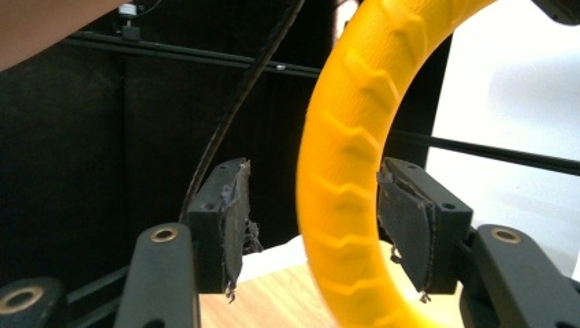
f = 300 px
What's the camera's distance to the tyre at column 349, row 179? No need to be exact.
Close to 7 centimetres.
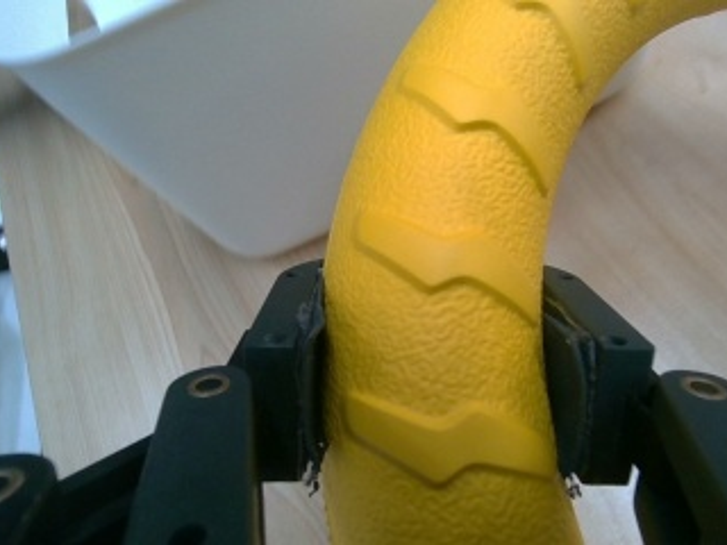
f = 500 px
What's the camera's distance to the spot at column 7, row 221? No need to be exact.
Close to 34 centimetres.
